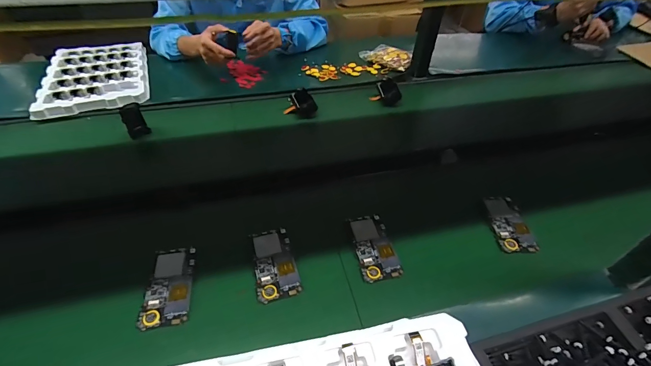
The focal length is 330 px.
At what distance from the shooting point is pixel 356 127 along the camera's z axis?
0.883 m

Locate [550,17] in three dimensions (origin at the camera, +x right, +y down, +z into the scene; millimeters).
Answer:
(825, -607, 1212)

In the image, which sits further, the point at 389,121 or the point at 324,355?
the point at 389,121

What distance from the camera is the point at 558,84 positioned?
1.134 meters

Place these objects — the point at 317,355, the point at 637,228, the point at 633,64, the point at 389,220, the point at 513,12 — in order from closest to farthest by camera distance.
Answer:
1. the point at 317,355
2. the point at 389,220
3. the point at 637,228
4. the point at 633,64
5. the point at 513,12

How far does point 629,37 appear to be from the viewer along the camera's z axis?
1401 mm

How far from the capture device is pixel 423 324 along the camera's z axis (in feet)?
1.247

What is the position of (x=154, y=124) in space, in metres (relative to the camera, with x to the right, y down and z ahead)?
(-0.405, -0.137, 0.784)

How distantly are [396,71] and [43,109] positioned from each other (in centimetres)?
90.8

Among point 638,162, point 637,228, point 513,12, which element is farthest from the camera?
point 513,12

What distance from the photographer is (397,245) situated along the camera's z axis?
556mm

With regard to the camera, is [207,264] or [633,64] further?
[633,64]

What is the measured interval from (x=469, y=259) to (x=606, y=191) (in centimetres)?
57.8

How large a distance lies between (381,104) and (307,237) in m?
0.472

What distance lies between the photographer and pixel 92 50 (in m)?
1.040

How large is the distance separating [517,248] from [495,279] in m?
0.080

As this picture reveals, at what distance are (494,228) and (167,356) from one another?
54.6 cm

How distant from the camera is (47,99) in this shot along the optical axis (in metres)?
0.793

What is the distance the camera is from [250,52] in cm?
94.9

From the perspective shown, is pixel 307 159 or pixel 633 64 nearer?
pixel 307 159

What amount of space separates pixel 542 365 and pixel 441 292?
0.142 meters

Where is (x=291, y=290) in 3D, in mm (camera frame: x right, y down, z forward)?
(-51, 160, 491)

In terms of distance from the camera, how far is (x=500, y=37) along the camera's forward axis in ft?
4.548
